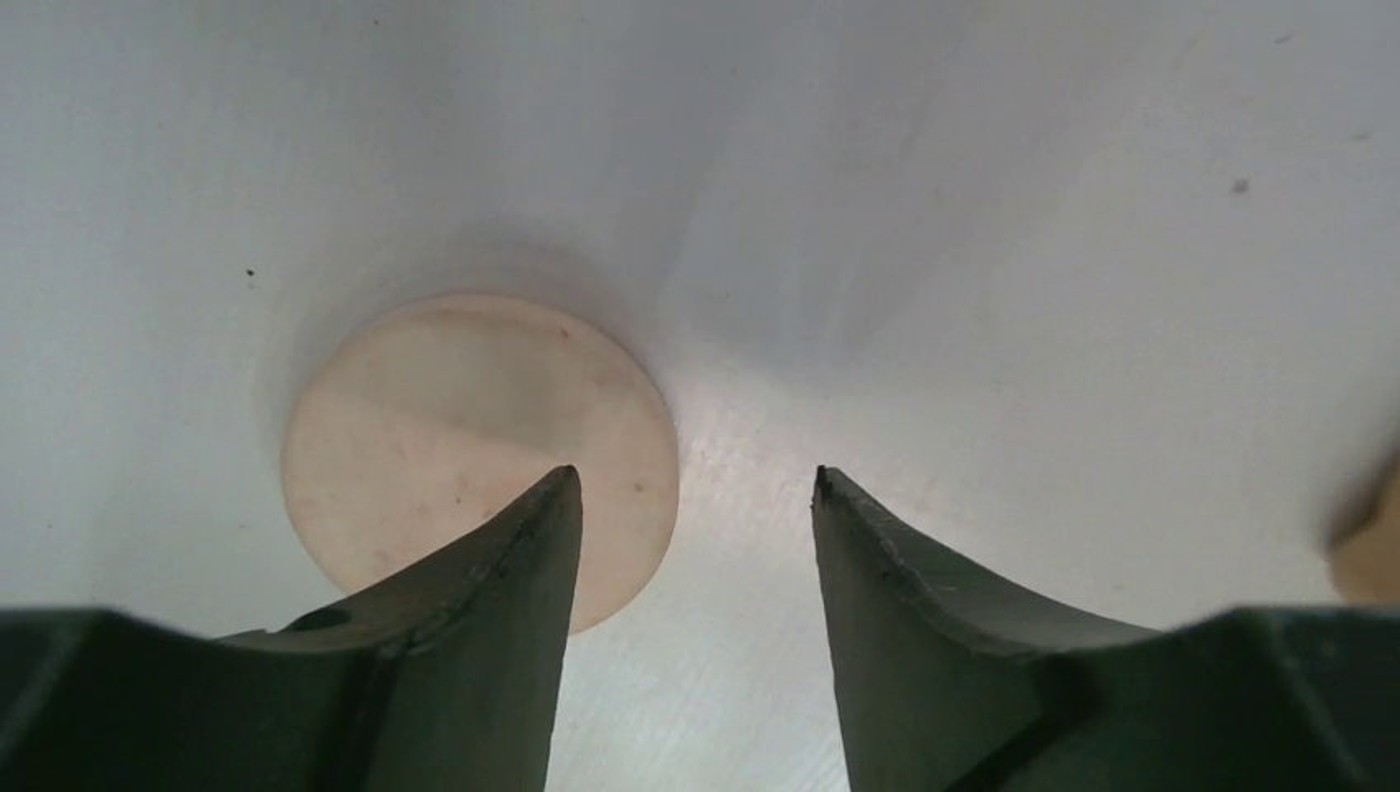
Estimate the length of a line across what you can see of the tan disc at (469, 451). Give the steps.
Actual span ≈ 9.1 cm
Endpoints: (290, 420), (677, 489)
Span in the image = √((677 - 290)² + (489 - 420)²) = 393 px
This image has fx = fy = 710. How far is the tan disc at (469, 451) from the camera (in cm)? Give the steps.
Depth = focal length × actual span / span in the image = 710 × 9.1 / 393 = 16.4 cm
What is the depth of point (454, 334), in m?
0.156
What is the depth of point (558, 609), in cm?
12.4
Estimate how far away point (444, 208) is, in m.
0.147
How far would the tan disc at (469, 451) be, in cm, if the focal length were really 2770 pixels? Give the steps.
Depth = focal length × actual span / span in the image = 2770 × 9.1 / 393 = 64.1 cm
